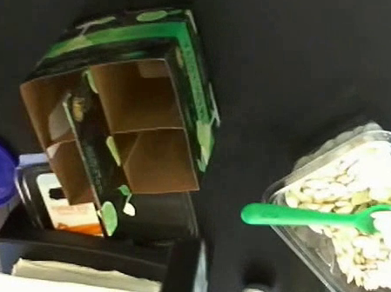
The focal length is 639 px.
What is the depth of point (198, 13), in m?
0.534
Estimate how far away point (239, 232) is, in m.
0.667
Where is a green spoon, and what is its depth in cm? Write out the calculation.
Location: (365, 219)
Edge pixels: (241, 217), (375, 219)
Size in pixels = √((375 - 241)² + (219 - 217)²) = 134 px
Physical size ≈ 12.4 cm
Distance = focal length · physical size / size in pixels = 639 · 12.4 / 134 = 59.1 cm
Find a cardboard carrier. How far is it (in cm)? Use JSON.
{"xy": [134, 104], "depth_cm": 48.1}
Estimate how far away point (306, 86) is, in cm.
56.4
